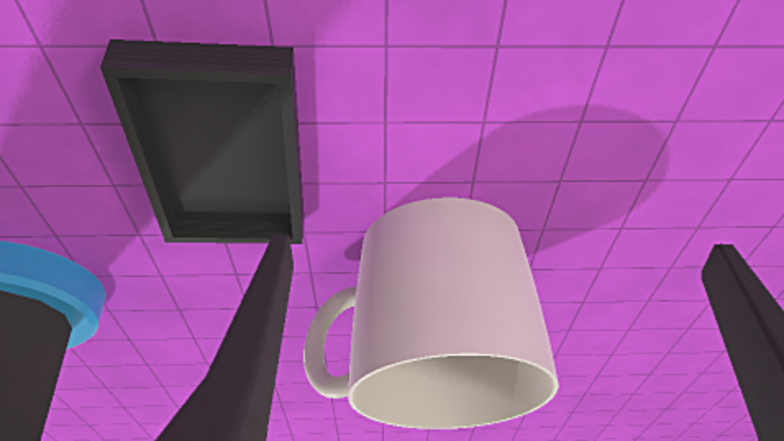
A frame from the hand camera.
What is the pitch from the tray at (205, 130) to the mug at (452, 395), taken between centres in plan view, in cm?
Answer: About 12.2 centimetres
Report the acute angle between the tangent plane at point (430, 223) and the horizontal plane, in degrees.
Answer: About 84 degrees
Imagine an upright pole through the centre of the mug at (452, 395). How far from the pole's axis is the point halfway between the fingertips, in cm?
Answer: About 17.6 centimetres
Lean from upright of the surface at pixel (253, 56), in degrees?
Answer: About 0 degrees
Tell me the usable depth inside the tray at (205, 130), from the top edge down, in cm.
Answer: About 1.0 centimetres
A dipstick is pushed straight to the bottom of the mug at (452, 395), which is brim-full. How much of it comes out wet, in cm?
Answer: About 7.6 centimetres
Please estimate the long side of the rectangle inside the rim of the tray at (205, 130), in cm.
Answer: About 9.8 centimetres
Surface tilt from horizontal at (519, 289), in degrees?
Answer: About 85 degrees
